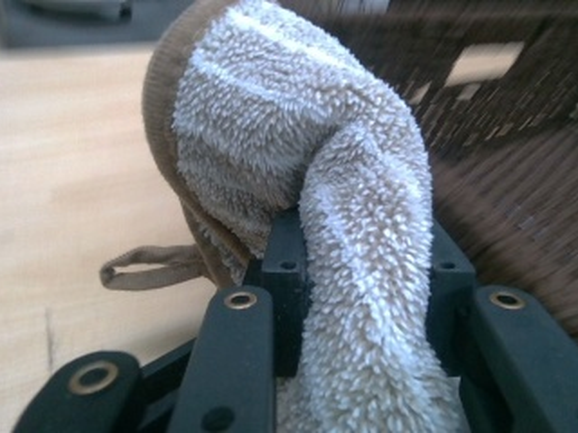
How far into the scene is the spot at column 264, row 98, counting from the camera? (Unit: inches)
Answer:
Approximately 4 in.
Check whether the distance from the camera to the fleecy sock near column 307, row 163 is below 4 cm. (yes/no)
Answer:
No.
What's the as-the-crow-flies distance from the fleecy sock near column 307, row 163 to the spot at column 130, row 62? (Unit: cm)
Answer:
Approximately 34 cm.
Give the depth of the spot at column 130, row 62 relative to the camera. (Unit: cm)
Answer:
Approximately 37 cm.
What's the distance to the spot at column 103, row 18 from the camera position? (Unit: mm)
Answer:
Approximately 1696 mm.
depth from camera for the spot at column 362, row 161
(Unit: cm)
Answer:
Approximately 8 cm.
